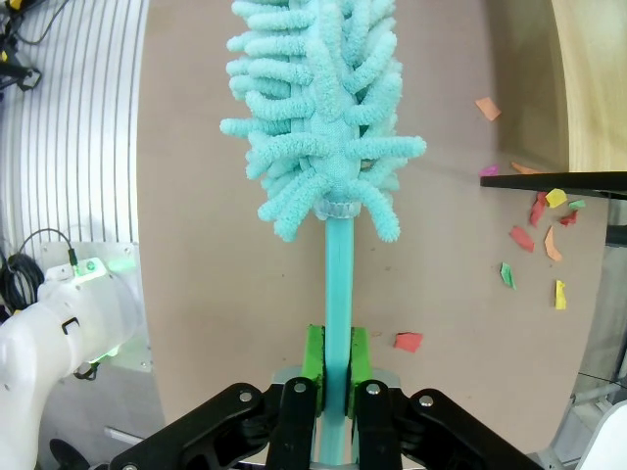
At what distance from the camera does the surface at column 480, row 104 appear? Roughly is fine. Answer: The camera is separated from the surface at column 480, row 104 by 32 cm.
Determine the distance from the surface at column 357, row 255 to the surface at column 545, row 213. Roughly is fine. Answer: The actual distance between the surface at column 357, row 255 and the surface at column 545, row 213 is close to 21 cm.
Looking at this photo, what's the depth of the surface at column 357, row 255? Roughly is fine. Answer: The depth of the surface at column 357, row 255 is 37 cm.
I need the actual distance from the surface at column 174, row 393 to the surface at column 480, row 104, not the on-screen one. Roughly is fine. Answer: A straight line from the surface at column 174, row 393 to the surface at column 480, row 104 would be 50 cm long.
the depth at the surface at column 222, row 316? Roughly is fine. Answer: In camera coordinates, the surface at column 222, row 316 has a depth of 40 cm.
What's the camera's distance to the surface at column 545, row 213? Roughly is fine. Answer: The camera is separated from the surface at column 545, row 213 by 32 cm.
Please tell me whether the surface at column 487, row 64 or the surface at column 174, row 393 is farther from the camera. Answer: When the surface at column 487, row 64 and the surface at column 174, row 393 are compared by camera distance, the farther is the surface at column 174, row 393.
